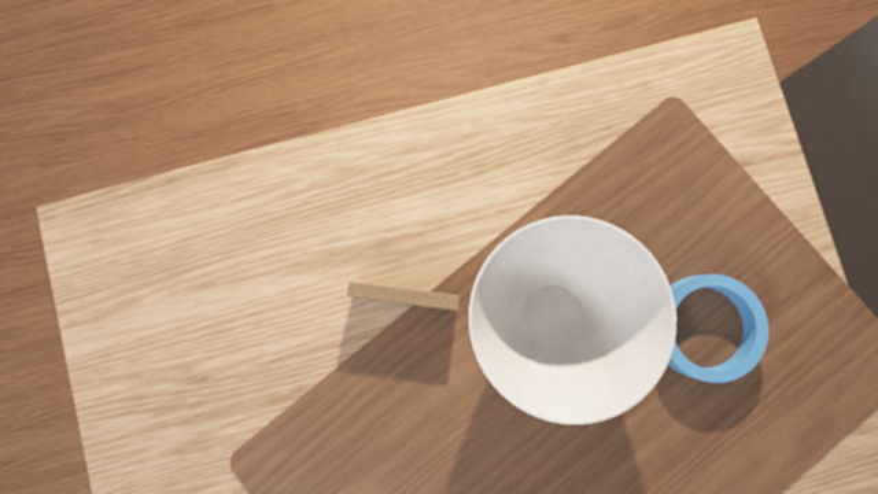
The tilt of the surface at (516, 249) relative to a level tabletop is 61°.
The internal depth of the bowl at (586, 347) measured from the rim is 8 cm.
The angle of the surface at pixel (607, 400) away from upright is 29°.
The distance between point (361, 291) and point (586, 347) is 21 cm.
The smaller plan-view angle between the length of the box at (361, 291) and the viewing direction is 79°.
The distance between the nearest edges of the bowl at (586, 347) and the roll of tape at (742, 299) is 4 cm.
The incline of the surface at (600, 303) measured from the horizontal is 56°.
